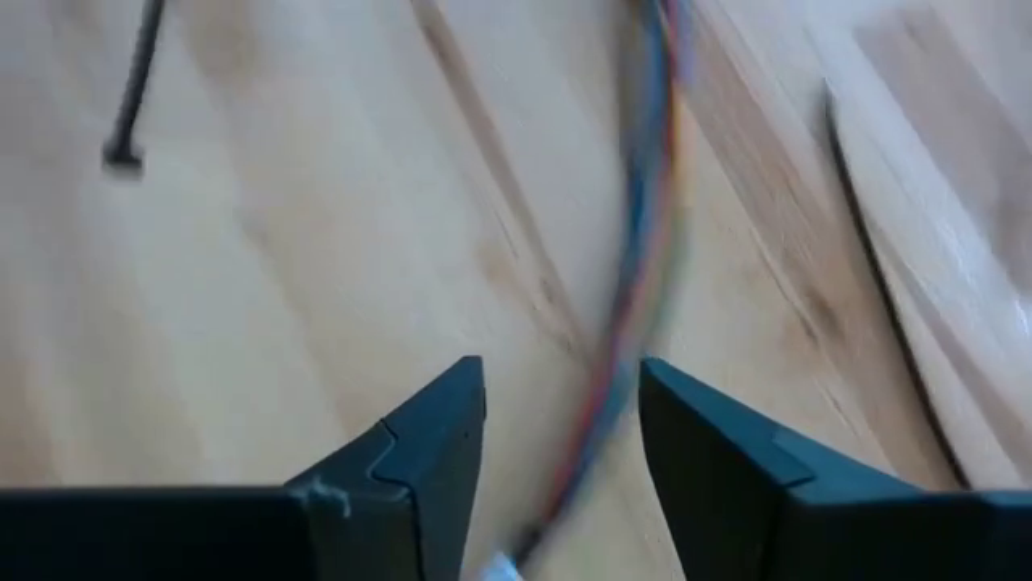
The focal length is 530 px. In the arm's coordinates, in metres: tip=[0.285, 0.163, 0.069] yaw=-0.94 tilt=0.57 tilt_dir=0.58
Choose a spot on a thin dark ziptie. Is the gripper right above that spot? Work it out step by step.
Thin dark ziptie: pixel (840, 162)
Going straight down, the gripper lands at: (538, 390)
Gap right in the picture ~ 0.128 m
Gap up in the picture ~ 0.094 m
Picture right, in the arm's axes = (cos(yaw), sin(yaw)) = (cos(-0.94), sin(-0.94)) = (0.590, -0.808)
Picture up, in the arm's axes = (-sin(yaw), cos(yaw)) = (0.808, 0.590)
Move = gap right * picture right + gap up * picture up = 0.128 * (0.590, -0.808) + 0.094 * (0.808, 0.590) = (0.151, -0.048) m
Goal = tip + move = (0.285, 0.163) + (0.151, -0.048) = (0.436, 0.115) m
Distance to move = sqrt(0.151**2 + (-0.048)**2) = 0.158 m
Lined up (within 0.02 m)? 0.158 >= 0.02, so no
